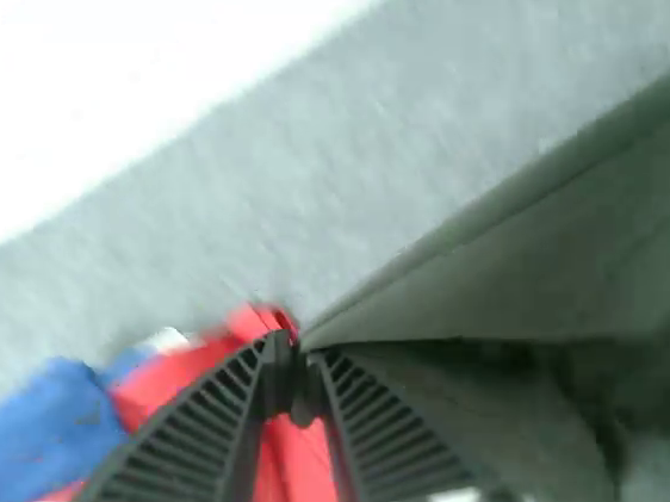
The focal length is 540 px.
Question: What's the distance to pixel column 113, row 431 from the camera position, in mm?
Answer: 296 mm

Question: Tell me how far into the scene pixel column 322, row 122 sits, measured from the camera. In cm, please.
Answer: 45.8 cm

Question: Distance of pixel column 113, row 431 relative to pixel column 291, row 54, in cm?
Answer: 35.5 cm

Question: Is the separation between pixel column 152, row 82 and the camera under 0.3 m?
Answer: No

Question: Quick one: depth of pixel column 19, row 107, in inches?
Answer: 18.3 in

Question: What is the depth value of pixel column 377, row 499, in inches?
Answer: 3.2 in

